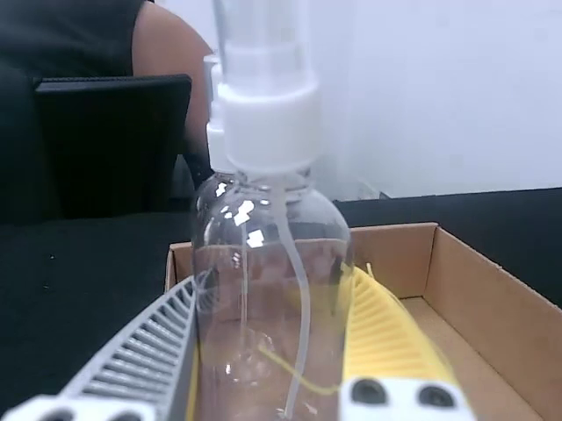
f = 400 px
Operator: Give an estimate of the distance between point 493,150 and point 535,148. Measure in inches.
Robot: 4.2 in
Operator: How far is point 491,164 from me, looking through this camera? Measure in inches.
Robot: 35.7 in
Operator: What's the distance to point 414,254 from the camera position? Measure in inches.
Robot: 9.3 in
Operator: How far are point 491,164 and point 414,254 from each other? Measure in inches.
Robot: 31.4 in
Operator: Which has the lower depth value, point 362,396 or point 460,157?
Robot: Point 362,396
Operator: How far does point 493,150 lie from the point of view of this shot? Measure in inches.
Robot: 35.4 in
